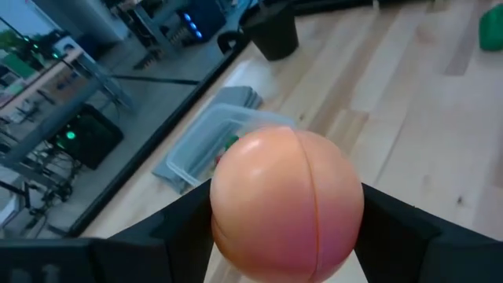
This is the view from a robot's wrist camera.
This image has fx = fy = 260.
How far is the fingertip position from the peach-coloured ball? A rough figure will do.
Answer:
4 cm.
